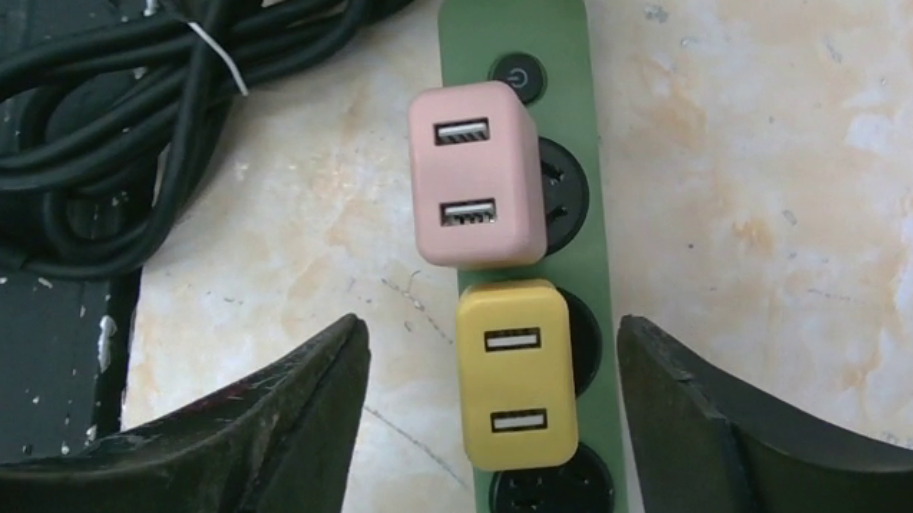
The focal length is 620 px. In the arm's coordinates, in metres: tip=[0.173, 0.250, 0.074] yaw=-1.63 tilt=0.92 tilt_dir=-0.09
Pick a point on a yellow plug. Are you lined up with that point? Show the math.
Yellow plug: pixel (515, 338)
Where the gripper would land if it went straight down: (497, 327)
Gap right in the picture ~ 0.004 m
Gap up in the picture ~ -0.001 m
Picture right, in the arm's axes = (cos(yaw), sin(yaw)) = (cos(-1.63), sin(-1.63)) = (-0.059, -0.998)
Picture up, in the arm's axes = (-sin(yaw), cos(yaw)) = (0.998, -0.059)
Move = gap right * picture right + gap up * picture up = 0.004 * (-0.059, -0.998) + (-0.001) * (0.998, -0.059) = (-0.001, -0.004) m
Target = tip + move = (0.173, 0.250) + (-0.001, -0.004) = (0.172, 0.246) m
Distance to move = sqrt((-0.001)**2 + (-0.004)**2) = 0.004 m
Lined up (within 0.02 m)? 0.004 < 0.02, so yes
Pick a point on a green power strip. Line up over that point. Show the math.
Green power strip: pixel (502, 19)
Where the gripper would land if it went straight down: (497, 327)
Gap right in the picture ~ 0.002 m
Gap up in the picture ~ 0.090 m
Picture right, in the arm's axes = (cos(yaw), sin(yaw)) = (cos(-1.63), sin(-1.63)) = (-0.059, -0.998)
Picture up, in the arm's axes = (-sin(yaw), cos(yaw)) = (0.998, -0.059)
Move = gap right * picture right + gap up * picture up = 0.002 * (-0.059, -0.998) + 0.090 * (0.998, -0.059) = (0.090, -0.007) m
Target = tip + move = (0.173, 0.250) + (0.090, -0.007) = (0.263, 0.243) m
Distance to move = sqrt(0.090**2 + (-0.007)**2) = 0.090 m
Lined up before the move (within 0.02 m)? 0.090 >= 0.02, so no
